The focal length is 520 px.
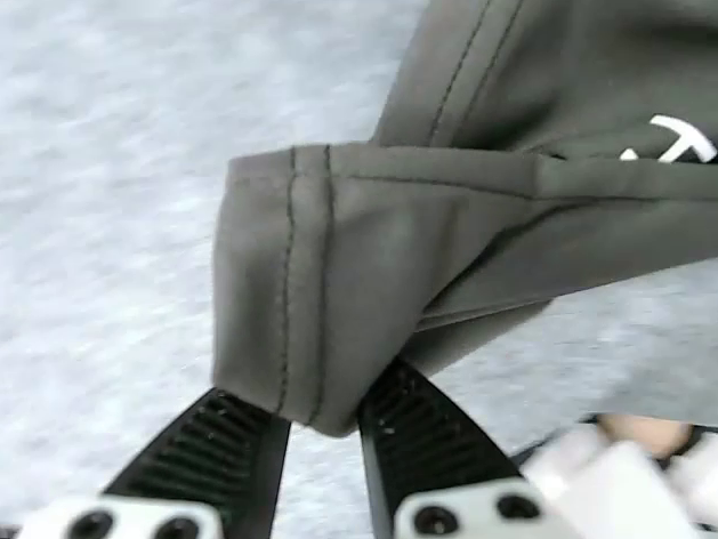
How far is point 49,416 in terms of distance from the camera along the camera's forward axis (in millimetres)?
217

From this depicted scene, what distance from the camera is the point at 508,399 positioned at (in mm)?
204

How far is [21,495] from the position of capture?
0.24 meters

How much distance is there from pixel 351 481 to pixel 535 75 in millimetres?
174

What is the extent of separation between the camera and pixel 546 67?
146mm

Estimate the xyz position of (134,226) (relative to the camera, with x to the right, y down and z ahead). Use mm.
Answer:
(-79, -15, 182)

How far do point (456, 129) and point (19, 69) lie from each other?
0.450 ft

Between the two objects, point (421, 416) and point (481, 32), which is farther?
point (481, 32)

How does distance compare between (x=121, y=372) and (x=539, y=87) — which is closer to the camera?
(x=539, y=87)

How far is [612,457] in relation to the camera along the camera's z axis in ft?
0.63

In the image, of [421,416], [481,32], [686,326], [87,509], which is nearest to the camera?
[87,509]

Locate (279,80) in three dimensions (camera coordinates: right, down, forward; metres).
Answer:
(-0.025, -0.059, 0.161)

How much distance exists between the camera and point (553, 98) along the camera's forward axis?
150 mm

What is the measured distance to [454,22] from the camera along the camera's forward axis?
0.14 metres

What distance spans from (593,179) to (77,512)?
13.8 centimetres

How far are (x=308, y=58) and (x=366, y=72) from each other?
0.02 meters

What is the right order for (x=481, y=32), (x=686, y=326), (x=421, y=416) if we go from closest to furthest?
(x=421, y=416), (x=481, y=32), (x=686, y=326)

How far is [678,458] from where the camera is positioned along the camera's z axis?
0.21 m

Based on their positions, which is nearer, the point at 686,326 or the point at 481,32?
the point at 481,32

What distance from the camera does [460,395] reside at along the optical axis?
0.20 meters

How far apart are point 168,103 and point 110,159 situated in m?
0.03

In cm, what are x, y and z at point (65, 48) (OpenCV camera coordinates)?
(-9.1, -6.8, 15.8)

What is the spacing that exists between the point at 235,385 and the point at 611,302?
14.0cm
